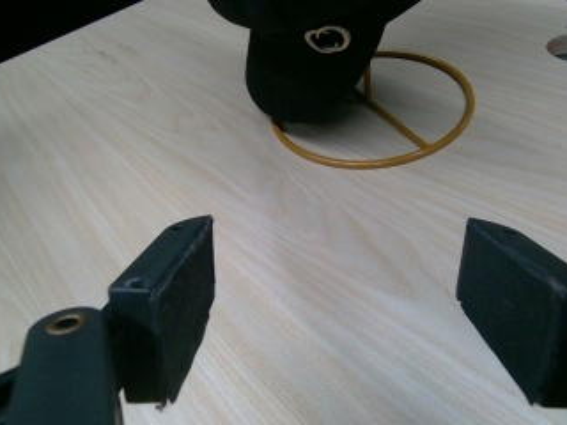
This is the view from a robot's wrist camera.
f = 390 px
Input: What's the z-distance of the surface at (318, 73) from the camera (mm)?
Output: The depth of the surface at (318, 73) is 241 mm.
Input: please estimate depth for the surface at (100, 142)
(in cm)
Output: The surface at (100, 142) is at a depth of 34.6 cm.
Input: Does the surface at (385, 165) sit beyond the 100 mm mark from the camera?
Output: Yes
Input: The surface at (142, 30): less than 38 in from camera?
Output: Yes
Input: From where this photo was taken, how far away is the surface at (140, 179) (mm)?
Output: The estimated depth of the surface at (140, 179) from the camera is 300 mm.
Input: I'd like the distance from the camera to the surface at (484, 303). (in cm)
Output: Seen from the camera, the surface at (484, 303) lies at a depth of 8.7 cm.
